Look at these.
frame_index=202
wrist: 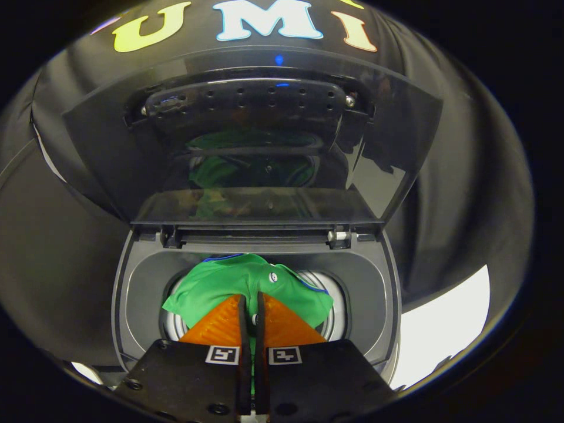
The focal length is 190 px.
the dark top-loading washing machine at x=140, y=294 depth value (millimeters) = 187
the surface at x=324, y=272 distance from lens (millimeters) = 264
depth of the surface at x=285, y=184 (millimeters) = 192
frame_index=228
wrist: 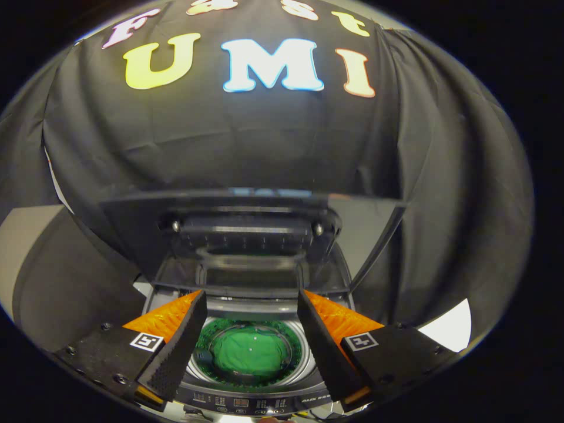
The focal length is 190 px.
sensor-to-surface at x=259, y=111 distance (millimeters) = 594
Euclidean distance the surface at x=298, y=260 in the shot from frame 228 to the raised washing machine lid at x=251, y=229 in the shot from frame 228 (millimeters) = 98
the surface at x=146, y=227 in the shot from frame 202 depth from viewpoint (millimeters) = 227
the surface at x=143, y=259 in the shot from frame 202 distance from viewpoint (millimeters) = 206
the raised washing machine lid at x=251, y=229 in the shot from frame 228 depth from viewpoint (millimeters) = 182
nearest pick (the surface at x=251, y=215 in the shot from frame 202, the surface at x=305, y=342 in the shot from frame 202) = surface at x=305, y=342 in the shot from frame 202
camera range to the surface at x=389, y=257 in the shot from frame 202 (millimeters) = 223
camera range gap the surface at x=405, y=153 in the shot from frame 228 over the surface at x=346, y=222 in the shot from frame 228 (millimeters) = 424
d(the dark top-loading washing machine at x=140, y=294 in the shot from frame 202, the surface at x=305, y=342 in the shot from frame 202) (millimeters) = 241
